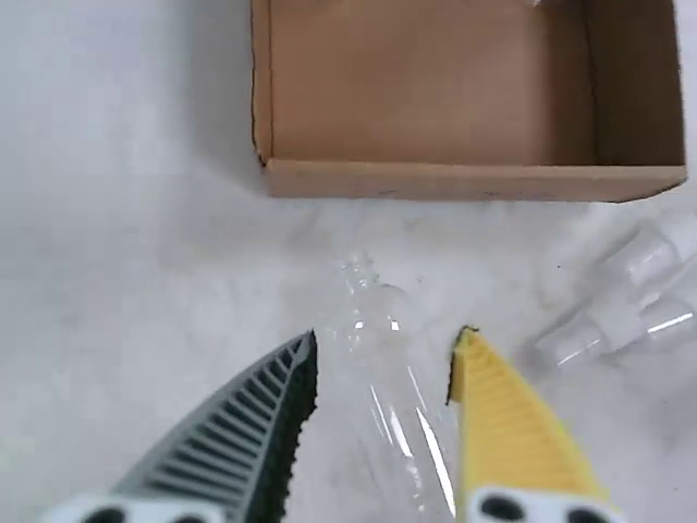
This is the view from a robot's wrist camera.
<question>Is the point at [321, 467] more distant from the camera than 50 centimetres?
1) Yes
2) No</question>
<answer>2</answer>
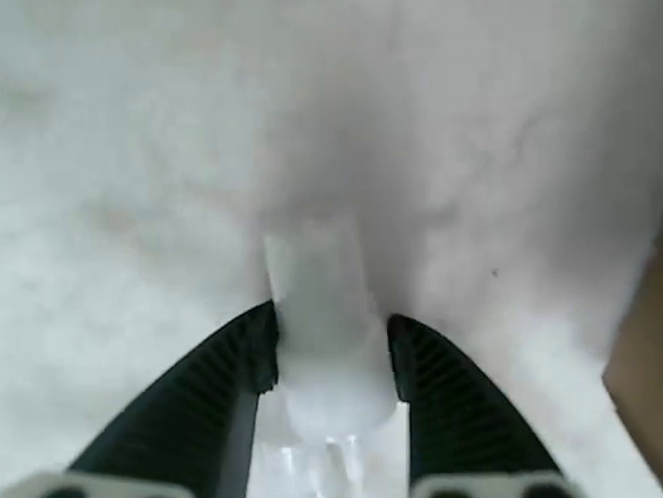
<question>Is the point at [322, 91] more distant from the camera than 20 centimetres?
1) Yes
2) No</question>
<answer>2</answer>
